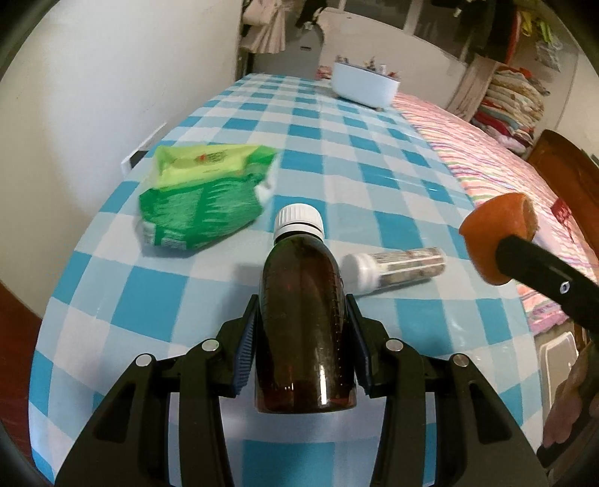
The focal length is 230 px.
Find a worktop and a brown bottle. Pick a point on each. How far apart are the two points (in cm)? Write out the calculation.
Worktop: at (374, 157), depth ≈ 34.6 cm
Brown bottle: at (303, 330), depth ≈ 8.0 cm
Offset across the image ≈ 21.3 cm
Depth offset = 34.6 - 8.0 = 26.6 cm
Straight-line distance = sqrt(offset across the image^2 + depth offset^2) = sqrt(21.3^2 + 26.6^2) = 34.1 cm
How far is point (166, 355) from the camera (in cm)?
12.4
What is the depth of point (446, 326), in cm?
17.0
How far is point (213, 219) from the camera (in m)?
0.169
